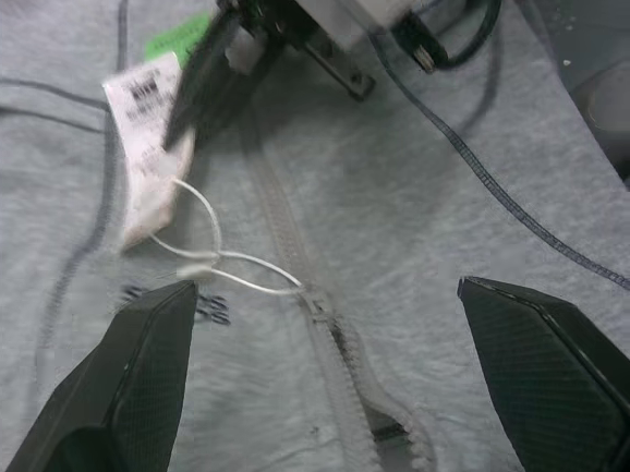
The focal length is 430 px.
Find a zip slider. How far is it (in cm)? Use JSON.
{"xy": [318, 304], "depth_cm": 15.7}
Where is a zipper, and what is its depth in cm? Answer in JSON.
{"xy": [352, 384], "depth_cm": 13.6}
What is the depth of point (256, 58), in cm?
19.1
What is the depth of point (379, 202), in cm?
18.0
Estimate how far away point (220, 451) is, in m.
0.124
